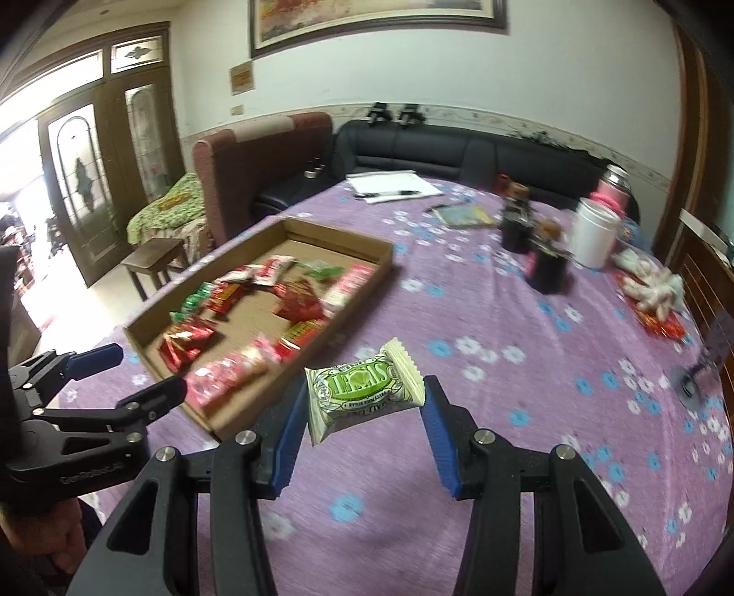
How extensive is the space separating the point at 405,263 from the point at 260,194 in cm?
125.5

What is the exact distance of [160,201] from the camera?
188.6 centimetres

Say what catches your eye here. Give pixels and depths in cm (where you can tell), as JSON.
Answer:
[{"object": "pink flask", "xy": [613, 190]}, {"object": "pen", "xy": [407, 192], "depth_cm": 60.1}, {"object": "white jar", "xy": [594, 234], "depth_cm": 34.5}, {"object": "booklet", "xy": [464, 216], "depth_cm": 50.1}, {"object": "phone stand", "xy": [686, 388]}, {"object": "green-and-white snack packet", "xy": [363, 394], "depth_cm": 10.4}]

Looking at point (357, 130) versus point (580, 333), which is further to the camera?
point (357, 130)

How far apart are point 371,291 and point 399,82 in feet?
5.553

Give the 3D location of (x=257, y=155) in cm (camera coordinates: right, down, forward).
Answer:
(-56.2, -79.4, 123.2)

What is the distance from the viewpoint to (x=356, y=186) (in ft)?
2.077

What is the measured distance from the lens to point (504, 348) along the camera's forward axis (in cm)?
26.7

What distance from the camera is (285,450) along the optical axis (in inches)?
3.03

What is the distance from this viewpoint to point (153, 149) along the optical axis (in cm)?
204.5

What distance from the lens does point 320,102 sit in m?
1.598

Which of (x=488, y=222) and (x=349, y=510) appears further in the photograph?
(x=488, y=222)

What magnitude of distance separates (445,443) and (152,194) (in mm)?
3494

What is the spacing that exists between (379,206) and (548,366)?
443 mm

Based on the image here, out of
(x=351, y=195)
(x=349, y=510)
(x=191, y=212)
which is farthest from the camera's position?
(x=191, y=212)

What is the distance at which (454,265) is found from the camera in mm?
375

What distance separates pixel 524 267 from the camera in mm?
375

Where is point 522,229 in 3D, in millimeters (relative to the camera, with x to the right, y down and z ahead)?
(249, -126, 385)
